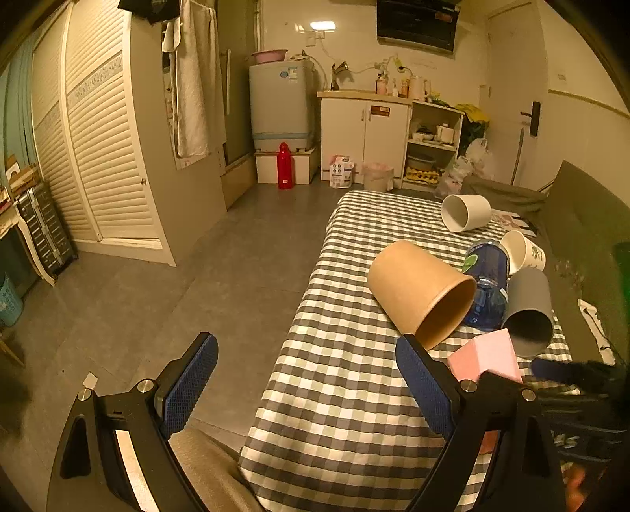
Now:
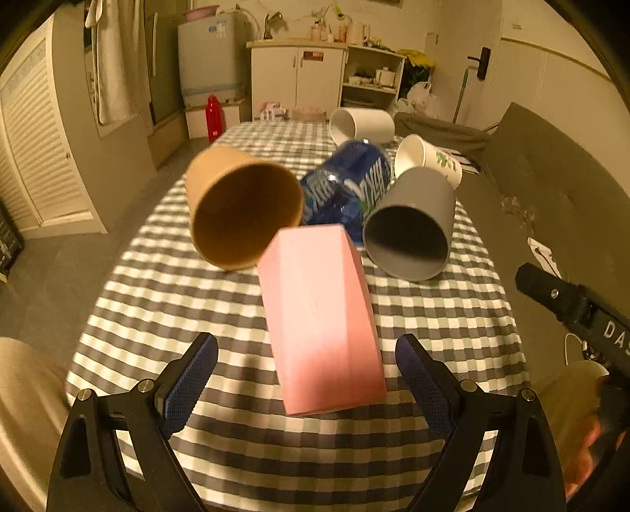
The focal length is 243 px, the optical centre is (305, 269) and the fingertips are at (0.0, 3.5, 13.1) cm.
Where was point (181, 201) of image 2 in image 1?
[340, 278]
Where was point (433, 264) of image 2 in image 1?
[540, 345]
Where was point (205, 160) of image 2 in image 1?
[403, 259]
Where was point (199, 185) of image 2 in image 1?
[414, 290]
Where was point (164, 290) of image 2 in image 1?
[359, 370]
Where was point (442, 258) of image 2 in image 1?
[547, 342]
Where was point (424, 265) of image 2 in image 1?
[535, 346]
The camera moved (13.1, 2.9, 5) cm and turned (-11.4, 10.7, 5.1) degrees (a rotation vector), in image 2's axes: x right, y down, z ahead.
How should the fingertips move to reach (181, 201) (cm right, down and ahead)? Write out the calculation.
Same point in image 1: (340, 278)
Lens distortion: too large to triangulate
Depth ≈ 25.2 cm
Right of the camera ≈ -14.7 cm
Down from the camera ≈ -8.0 cm
From the fingertips = (right, down, depth) − fingertips = (-14.7, -8.0, 25.2) − (0.0, 3.5, 13.1) = (-14.7, -11.5, 12.1) cm
Between the fingers? no
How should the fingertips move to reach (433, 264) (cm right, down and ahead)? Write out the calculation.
Same point in image 1: (540, 345)
Lens distortion: too large to triangulate
Depth ≈ 18.2 cm
Right of the camera ≈ 10.7 cm
Down from the camera ≈ -0.4 cm
From the fingertips = (right, down, depth) − fingertips = (10.7, -0.4, 18.2) − (0.0, 3.5, 13.1) = (10.7, -3.9, 5.1) cm
Between the fingers? no
